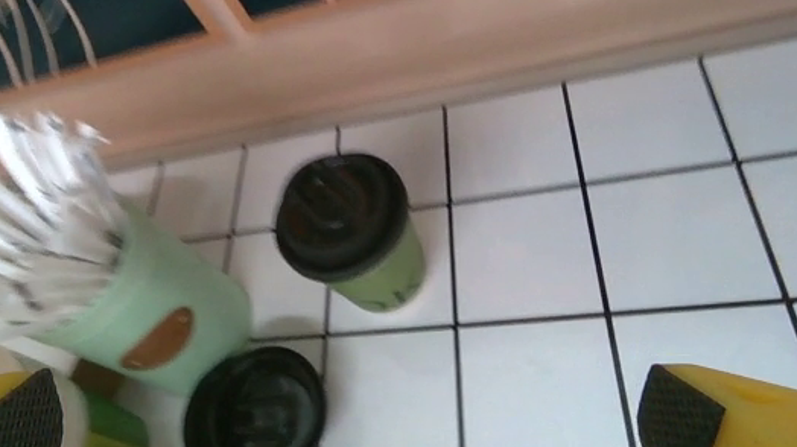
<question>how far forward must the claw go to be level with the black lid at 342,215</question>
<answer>245 mm</answer>
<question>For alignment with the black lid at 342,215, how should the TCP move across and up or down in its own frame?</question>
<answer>2 mm to the right, 108 mm down</answer>
